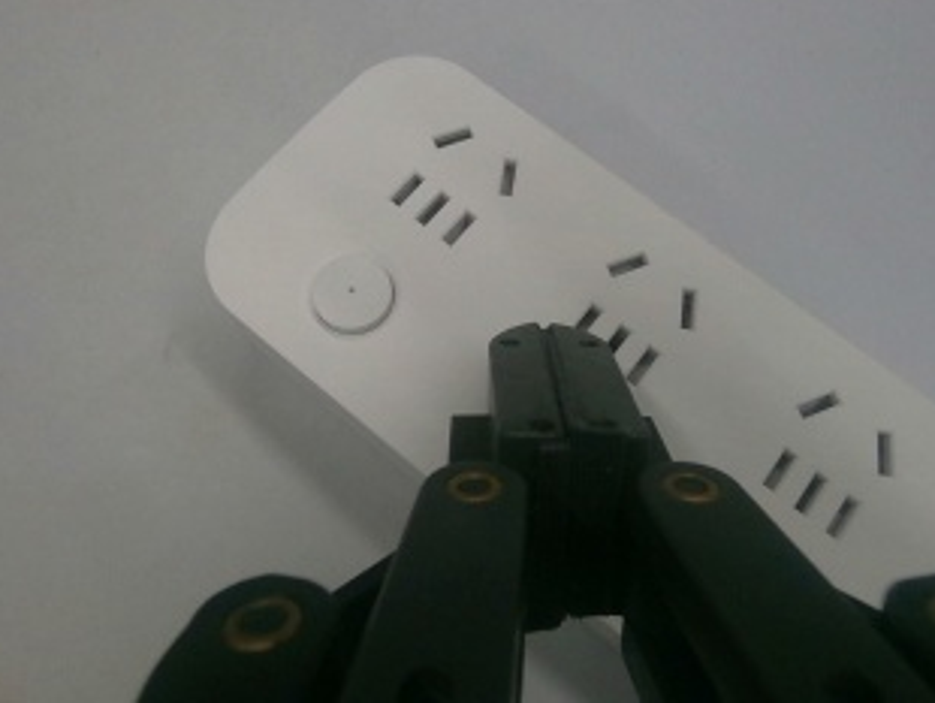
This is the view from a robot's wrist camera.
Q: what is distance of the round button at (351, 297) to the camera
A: About 11.7 cm.
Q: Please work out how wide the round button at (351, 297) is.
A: About 1.5 cm.
